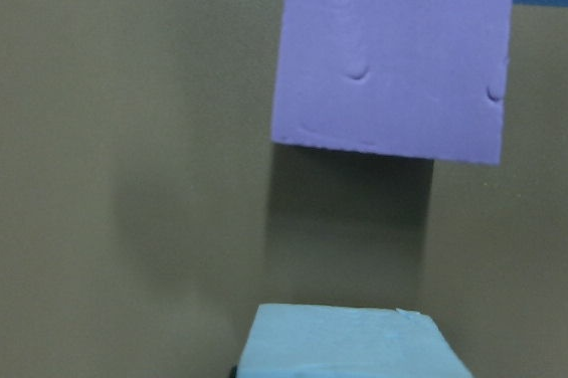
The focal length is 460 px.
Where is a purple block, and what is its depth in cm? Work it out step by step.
Location: (394, 56)
Endpoints: (283, 30), (507, 53)
Span in the image = √((507 - 283)² + (53 - 30)²) = 225 px
Actual span ≈ 6.0 cm
Depth = focal length · actual span / span in the image = 460 · 6.0 / 225 = 12.3 cm
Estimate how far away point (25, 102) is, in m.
0.182
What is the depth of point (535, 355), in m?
0.182
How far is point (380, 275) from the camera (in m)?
0.182
